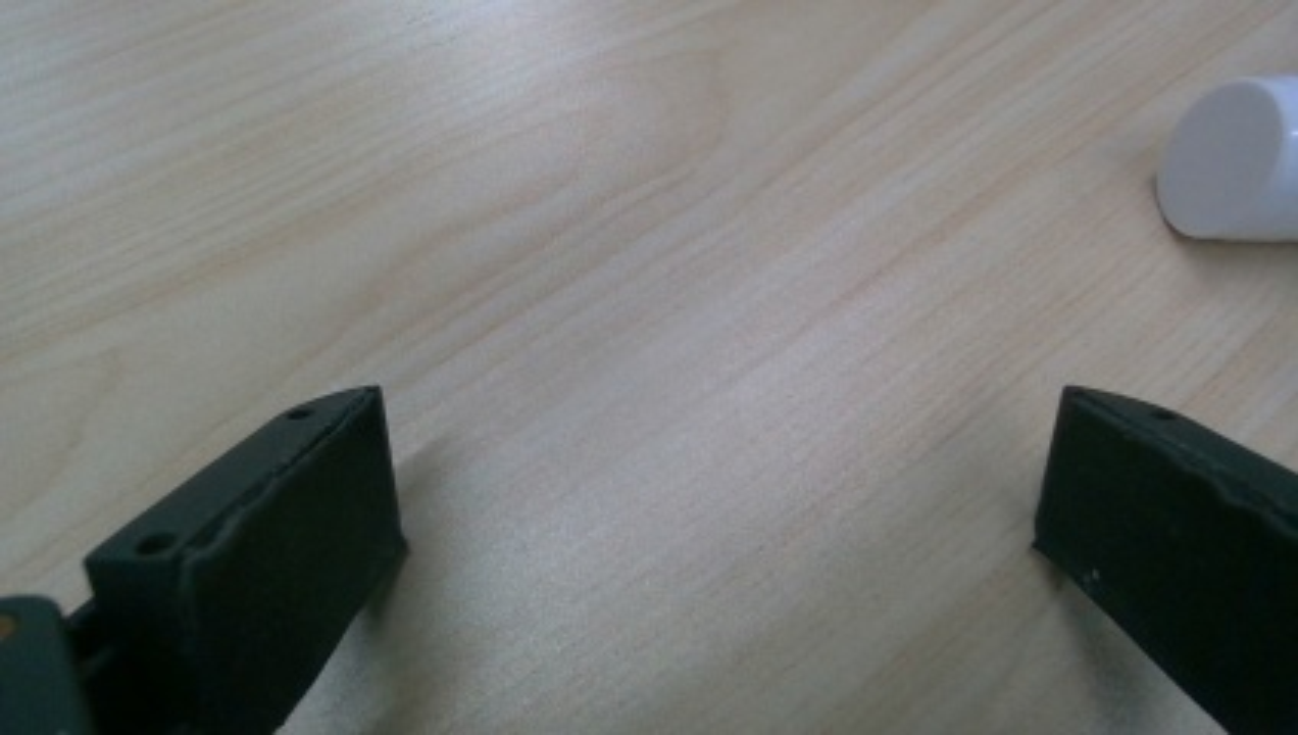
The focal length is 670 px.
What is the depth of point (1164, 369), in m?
0.110
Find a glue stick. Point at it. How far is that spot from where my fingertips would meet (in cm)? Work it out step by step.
Where the fingertips would meet: at (705, 411), depth: about 11.4 cm
Glue stick: at (1235, 163), depth: about 10.8 cm
Forward = object depth - fingertip depth = 10.8 - 11.4 = -0.6 cm
Right of the fingertips: about 8.6 cm
Down from the fingertips: about -4.1 cm
Distance = sqrt(forward^2 + right^2 + down^2) = sqrt((-0.6)^2 + 8.6^2 + (-4.1)^2) = 9.5 cm
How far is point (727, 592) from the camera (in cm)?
9.5
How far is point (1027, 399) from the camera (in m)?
0.108
